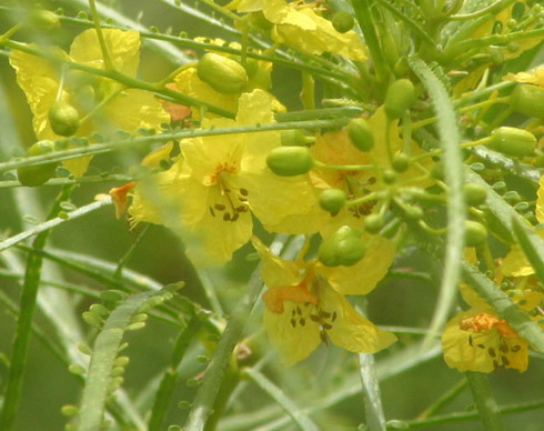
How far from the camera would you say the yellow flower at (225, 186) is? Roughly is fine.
0.23 m
